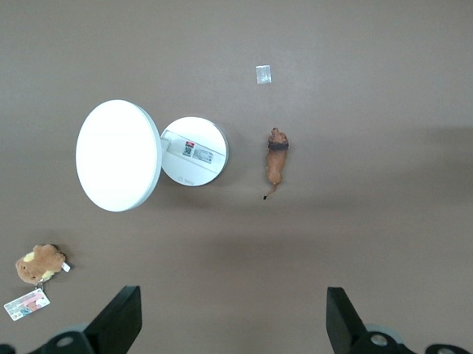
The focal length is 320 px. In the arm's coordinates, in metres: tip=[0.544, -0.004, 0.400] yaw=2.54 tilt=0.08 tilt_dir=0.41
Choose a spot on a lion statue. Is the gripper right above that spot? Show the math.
Lion statue: at (275, 162)
Where the gripper would land: (259, 173)
Gap right in the picture ≈ 0.028 m
Gap up in the picture ≈ 0.026 m
Picture right, in the arm's axes = (cos(yaw), sin(yaw)) = (cos(2.54), sin(2.54)) = (-0.824, 0.566)
Picture up, in the arm's axes = (-sin(yaw), cos(yaw)) = (-0.566, -0.824)
Move = gap right × picture right + gap up × picture up = 0.028 × (-0.824, 0.566) + 0.026 × (-0.566, -0.824) = (-0.038, -0.006) m
Target = tip + move = (0.544, -0.004) + (-0.038, -0.006) = (0.506, -0.010) m
Distance to move = √((-0.038)² + (-0.006)²) = 0.038 m
Lined up (within 0.02 m)? 0.038 ≥ 0.02, so no
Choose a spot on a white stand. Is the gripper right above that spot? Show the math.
White stand: at (122, 155)
Where the gripper would land: (259, 173)
Gap right in the picture ≈ -0.133 m
Gap up in the picture ≈ 0.059 m
Picture right, in the arm's axes = (cos(yaw), sin(yaw)) = (cos(2.54), sin(2.54)) = (-0.824, 0.566)
Picture up, in the arm's axes = (-sin(yaw), cos(yaw)) = (-0.566, -0.824)
Move = gap right × picture right + gap up × picture up = -0.133 × (-0.824, 0.566) + 0.059 × (-0.566, -0.824) = (0.076, -0.124) m
Target = tip + move = (0.544, -0.004) + (0.076, -0.124) = (0.620, -0.128) m
Distance to move = √(0.076² + (-0.124)²) = 0.145 m
Lined up (within 0.02 m)? 0.145 ≥ 0.02, so no
